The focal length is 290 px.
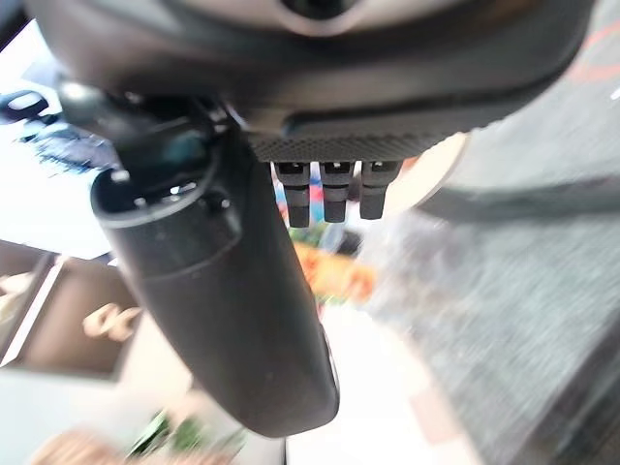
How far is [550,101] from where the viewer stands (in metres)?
0.69

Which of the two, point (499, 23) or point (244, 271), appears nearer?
point (499, 23)

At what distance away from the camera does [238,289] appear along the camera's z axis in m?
0.07

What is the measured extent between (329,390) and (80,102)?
11.3 centimetres

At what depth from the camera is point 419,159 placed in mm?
472

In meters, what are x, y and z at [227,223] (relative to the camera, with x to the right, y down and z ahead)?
(-0.017, -0.003, 0.062)

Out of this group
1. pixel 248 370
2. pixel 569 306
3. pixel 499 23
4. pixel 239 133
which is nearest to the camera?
pixel 499 23

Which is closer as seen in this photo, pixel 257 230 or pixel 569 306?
pixel 257 230

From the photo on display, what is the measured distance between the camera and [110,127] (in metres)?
0.05

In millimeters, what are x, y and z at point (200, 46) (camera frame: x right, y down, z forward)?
(-16, -28, 42)

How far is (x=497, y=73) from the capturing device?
0.155ft

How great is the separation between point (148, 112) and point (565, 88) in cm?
92.8

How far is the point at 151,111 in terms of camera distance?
0.171 feet

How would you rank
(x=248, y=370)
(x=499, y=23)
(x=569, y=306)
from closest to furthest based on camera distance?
(x=499, y=23) < (x=248, y=370) < (x=569, y=306)

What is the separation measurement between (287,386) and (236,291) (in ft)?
0.15

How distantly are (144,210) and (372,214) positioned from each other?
4.06 inches

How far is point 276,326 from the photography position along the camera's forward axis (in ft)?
0.28

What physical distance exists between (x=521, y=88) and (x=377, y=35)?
0.03 m

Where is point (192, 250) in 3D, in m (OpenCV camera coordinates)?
(-0.024, 0.002, 0.060)

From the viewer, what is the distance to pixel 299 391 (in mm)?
101

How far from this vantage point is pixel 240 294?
7.2 centimetres

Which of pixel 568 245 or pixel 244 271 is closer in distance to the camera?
pixel 244 271
